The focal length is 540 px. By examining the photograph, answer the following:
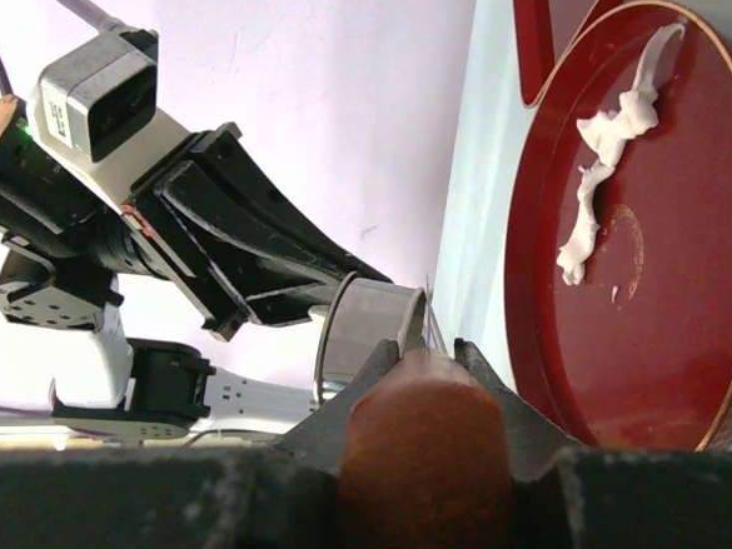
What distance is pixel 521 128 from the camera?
53.5cm

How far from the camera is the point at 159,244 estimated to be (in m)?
0.280

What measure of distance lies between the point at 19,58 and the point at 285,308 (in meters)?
0.726

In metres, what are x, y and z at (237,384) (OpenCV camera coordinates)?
(-0.144, 0.125, 0.630)

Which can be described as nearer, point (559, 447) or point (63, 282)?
point (559, 447)

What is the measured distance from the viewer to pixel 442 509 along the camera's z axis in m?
0.058

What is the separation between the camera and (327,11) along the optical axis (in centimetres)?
79.1

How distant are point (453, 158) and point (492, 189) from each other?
220 millimetres

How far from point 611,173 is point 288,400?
45.5 centimetres

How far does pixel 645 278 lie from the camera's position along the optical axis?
30.2cm

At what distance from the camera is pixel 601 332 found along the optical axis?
13.78 inches

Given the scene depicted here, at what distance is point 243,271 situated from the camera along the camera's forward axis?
29.7 centimetres

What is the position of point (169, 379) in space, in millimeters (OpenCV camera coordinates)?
(-206, 112, 595)

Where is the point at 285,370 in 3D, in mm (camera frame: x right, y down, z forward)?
(-152, 188, 1069)

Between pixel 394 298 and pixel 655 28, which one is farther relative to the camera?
pixel 655 28

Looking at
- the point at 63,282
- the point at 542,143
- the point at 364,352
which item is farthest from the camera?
the point at 542,143

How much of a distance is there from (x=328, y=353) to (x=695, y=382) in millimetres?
184

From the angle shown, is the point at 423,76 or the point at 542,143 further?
the point at 423,76

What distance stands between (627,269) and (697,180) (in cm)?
7.6

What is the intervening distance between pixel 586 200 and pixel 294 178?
0.613 metres

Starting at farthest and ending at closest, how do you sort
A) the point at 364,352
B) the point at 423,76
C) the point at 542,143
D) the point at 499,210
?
the point at 423,76 → the point at 499,210 → the point at 542,143 → the point at 364,352

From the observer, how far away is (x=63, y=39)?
0.793 metres

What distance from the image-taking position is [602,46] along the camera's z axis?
1.141ft
